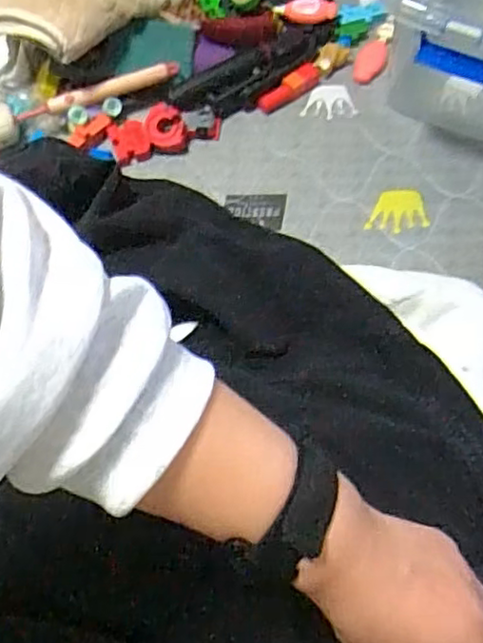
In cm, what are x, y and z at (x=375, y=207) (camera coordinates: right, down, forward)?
(14.2, -12.2, 68.1)

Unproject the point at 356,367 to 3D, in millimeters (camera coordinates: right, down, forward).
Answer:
(92, 36, 520)

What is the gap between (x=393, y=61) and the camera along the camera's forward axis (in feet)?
2.477

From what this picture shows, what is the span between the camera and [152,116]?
0.717 meters

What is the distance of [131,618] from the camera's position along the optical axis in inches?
21.89

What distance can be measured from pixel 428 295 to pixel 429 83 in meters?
0.294

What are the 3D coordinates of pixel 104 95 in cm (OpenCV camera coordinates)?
(-15.7, -25.8, 72.7)

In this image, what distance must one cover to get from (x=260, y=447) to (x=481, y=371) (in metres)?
0.326

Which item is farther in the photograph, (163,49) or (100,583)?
(163,49)

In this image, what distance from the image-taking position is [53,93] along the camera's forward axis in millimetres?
733

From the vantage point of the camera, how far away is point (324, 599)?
0.312m

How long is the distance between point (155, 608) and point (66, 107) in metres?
0.519

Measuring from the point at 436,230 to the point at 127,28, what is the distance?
0.415 meters

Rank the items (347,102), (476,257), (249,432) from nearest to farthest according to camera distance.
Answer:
(249,432), (476,257), (347,102)

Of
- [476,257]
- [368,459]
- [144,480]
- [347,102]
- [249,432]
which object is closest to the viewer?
[144,480]

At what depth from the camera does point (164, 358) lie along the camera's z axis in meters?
0.269

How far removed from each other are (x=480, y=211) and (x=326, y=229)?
16.3 centimetres

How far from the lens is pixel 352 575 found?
0.305m

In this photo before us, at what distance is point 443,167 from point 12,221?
581mm

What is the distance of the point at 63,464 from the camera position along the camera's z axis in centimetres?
25.2

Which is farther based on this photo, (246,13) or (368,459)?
(246,13)

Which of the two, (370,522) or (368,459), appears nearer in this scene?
(370,522)

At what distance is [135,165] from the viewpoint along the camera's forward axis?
0.723m
